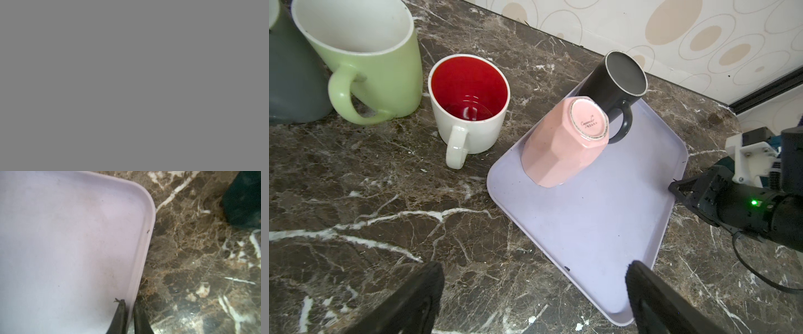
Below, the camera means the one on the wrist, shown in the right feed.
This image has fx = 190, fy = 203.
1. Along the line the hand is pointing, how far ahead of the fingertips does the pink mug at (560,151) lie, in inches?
5.0 inches
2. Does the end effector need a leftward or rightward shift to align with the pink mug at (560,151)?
Right
